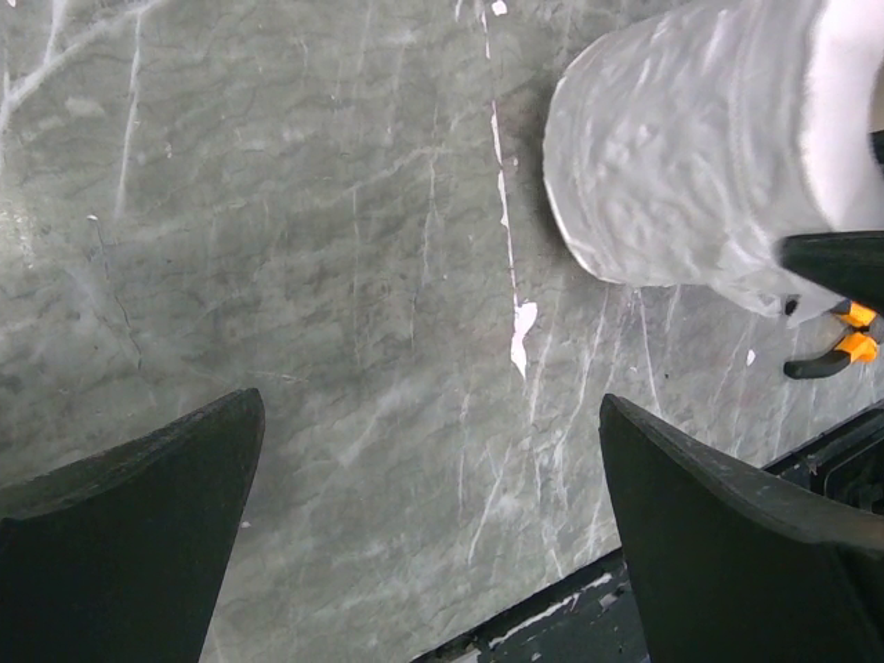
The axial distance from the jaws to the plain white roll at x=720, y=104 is 7.4 centimetres.
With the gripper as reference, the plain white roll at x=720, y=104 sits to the right.
